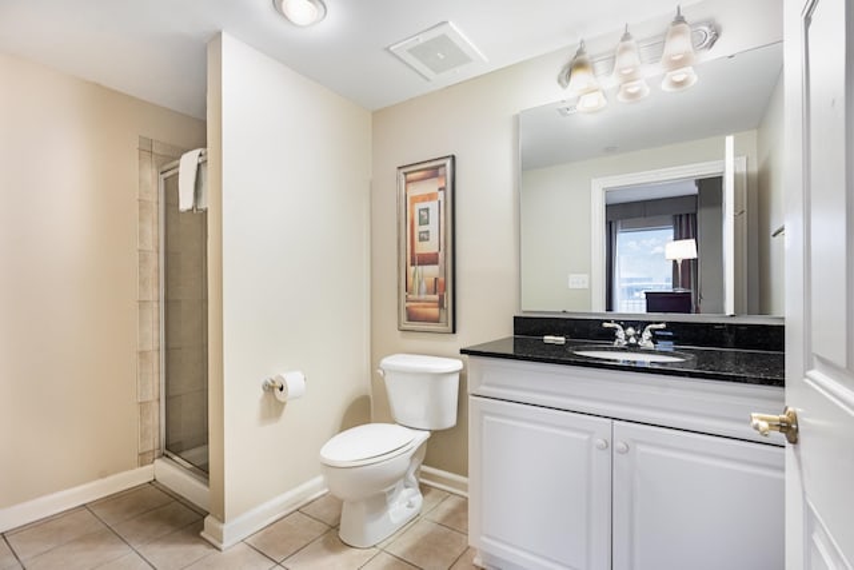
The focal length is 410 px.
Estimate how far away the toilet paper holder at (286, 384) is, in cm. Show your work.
Edges: (261, 386), (305, 386)
True size ≈ 21.4 cm
Size in the image = 305 - 261 = 44 px
Distance = focal length · true size / size in the image = 410 · 21.4 / 44 = 199.4 cm
